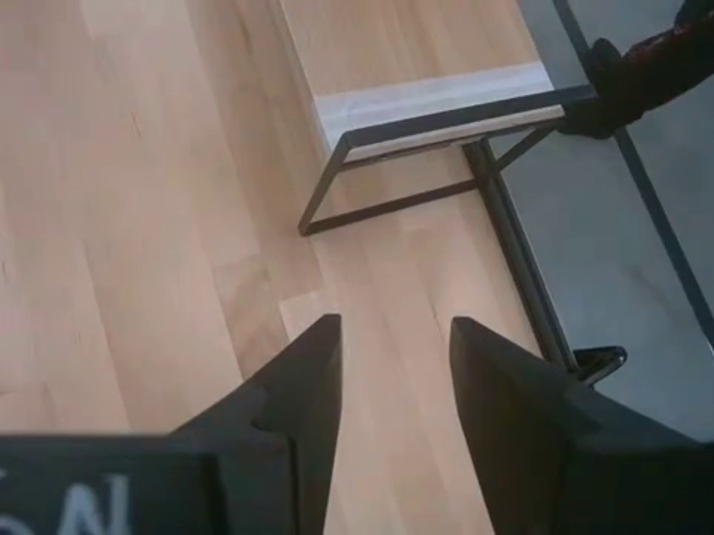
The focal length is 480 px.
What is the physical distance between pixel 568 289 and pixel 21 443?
1601 mm

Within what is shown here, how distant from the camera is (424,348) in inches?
17.80

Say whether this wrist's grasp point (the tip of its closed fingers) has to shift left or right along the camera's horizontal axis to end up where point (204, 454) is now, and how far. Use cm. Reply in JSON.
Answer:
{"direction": "left", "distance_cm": 2.1}

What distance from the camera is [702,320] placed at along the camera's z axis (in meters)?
1.606

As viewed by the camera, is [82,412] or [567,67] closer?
[82,412]

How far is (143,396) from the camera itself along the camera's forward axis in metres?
0.376

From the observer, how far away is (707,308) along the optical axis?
1.624 meters

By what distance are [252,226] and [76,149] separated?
0.160 meters

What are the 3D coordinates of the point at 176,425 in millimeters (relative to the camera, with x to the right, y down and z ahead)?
(-142, 125, 378)

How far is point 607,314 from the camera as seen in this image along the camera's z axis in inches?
59.20

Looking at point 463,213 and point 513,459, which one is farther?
point 463,213

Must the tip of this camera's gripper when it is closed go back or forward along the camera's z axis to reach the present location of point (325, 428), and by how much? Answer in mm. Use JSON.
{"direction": "back", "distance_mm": 28}

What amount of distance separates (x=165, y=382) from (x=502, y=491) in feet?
1.168

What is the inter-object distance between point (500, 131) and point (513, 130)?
0.014 m

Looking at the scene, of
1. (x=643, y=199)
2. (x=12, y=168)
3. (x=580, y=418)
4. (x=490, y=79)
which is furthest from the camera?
(x=643, y=199)

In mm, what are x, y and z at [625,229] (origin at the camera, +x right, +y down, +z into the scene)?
(898, -127, 1606)

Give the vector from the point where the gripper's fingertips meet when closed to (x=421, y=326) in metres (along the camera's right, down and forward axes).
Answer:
(0.051, 0.037, 0.347)

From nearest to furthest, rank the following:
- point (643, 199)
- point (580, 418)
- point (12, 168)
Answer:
point (580, 418), point (12, 168), point (643, 199)

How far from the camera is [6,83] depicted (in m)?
0.402

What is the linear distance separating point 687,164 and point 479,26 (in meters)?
1.794

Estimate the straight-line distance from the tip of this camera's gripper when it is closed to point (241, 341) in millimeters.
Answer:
320

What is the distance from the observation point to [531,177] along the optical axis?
1.545m

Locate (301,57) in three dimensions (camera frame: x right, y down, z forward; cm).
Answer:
(-3.7, -13.8, 31.5)

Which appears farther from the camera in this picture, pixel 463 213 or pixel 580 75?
pixel 580 75

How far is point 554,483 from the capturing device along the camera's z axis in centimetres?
6.3

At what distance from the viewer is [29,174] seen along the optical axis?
391mm

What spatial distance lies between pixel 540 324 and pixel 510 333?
0.103ft
